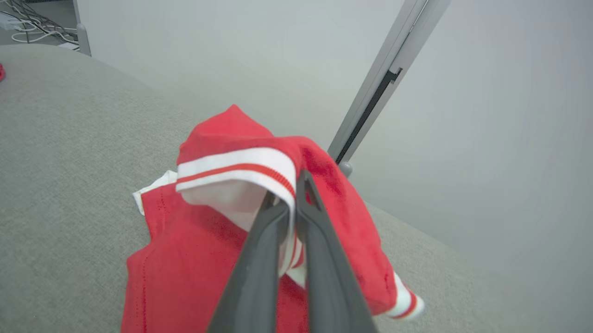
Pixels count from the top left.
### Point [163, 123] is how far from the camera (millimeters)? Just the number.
326

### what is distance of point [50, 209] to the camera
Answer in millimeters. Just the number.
183

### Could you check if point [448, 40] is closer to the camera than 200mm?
nope

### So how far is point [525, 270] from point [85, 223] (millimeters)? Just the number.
899

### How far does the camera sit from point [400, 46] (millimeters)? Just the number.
459

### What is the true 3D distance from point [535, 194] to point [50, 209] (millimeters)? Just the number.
794

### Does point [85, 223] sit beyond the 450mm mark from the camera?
nope

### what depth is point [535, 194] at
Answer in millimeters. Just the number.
474

